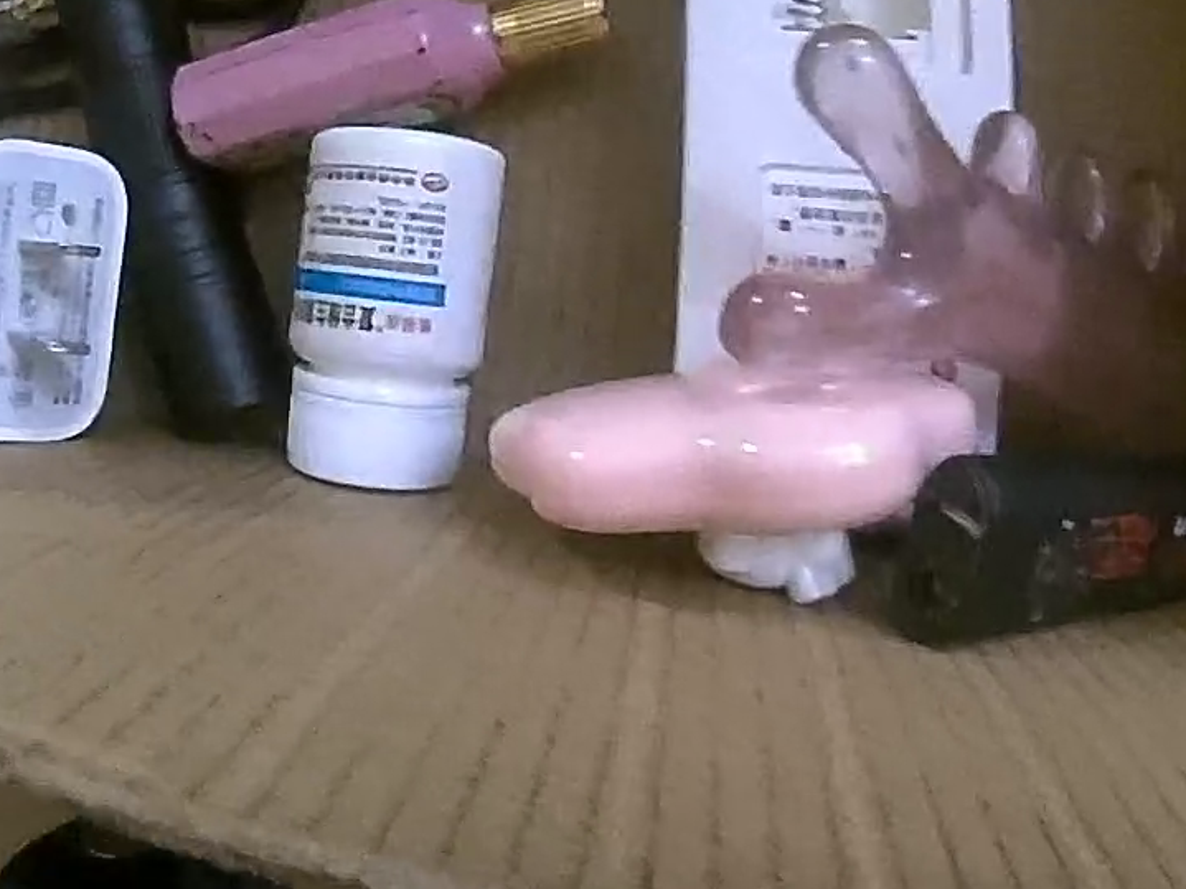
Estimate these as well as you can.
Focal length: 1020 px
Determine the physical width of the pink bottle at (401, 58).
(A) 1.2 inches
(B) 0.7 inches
(B)
